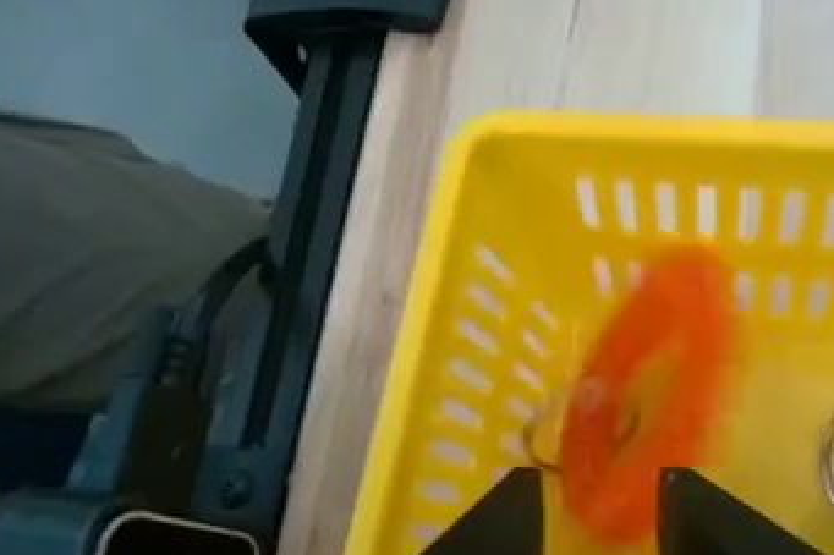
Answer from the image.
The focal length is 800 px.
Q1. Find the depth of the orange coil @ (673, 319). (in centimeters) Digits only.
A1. 15.3

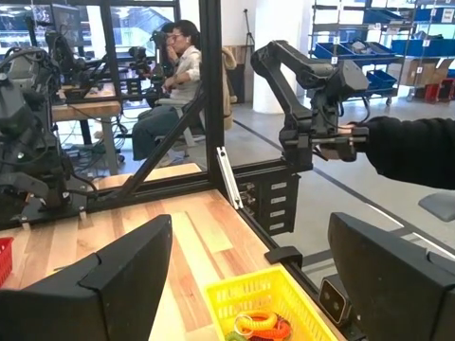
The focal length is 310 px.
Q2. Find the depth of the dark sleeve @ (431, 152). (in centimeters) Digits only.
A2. 50.3

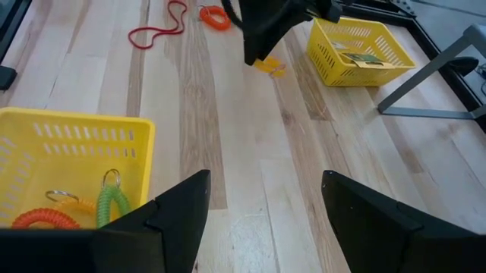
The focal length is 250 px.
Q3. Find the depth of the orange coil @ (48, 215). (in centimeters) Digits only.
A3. 17.6

